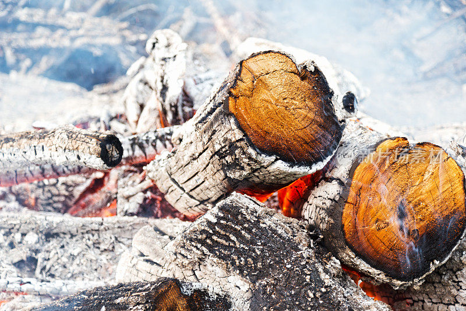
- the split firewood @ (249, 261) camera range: 13 in
